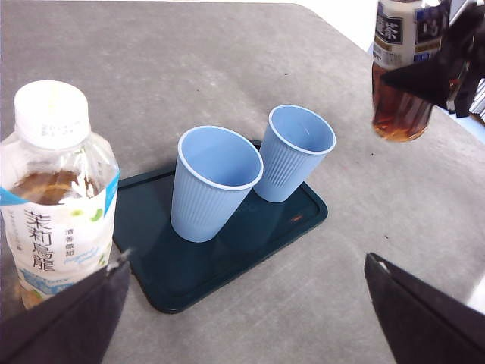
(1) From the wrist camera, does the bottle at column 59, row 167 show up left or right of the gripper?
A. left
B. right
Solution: A
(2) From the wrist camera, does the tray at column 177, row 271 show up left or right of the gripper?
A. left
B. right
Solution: A
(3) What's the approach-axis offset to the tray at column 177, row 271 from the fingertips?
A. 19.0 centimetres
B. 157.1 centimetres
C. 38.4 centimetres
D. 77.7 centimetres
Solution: A
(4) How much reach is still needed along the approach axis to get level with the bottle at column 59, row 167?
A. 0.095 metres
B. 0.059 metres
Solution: B
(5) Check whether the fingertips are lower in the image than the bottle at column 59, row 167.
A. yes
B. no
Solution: A
